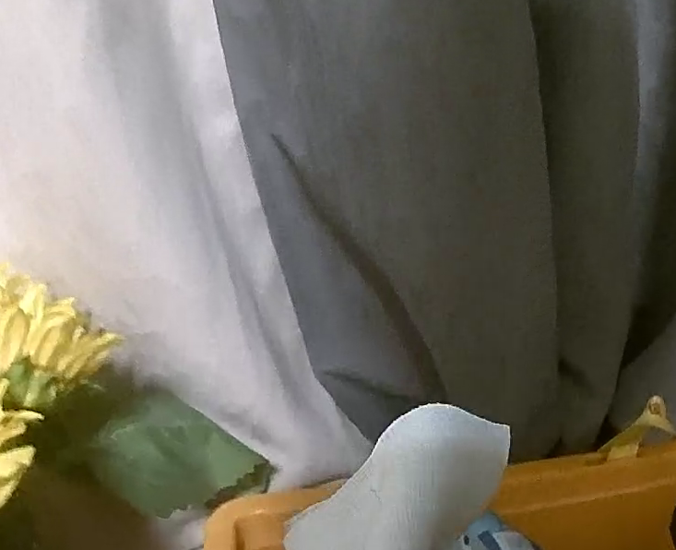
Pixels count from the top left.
### Let me know the depth of the point at (241,491).
27 cm

### Estimate how far from the lens the point at (595,469) is.
25 cm

### Along the viewing direction, how far away is the point at (265,394)?
30 cm

### For the point at (182,26) and the point at (133,116), which is farther from the camera?
the point at (182,26)

### How far off is the point at (215,450) from whoever took this picture?
26 cm

### I want to know how far the point at (241,491) is from the point at (182,26).
25 cm

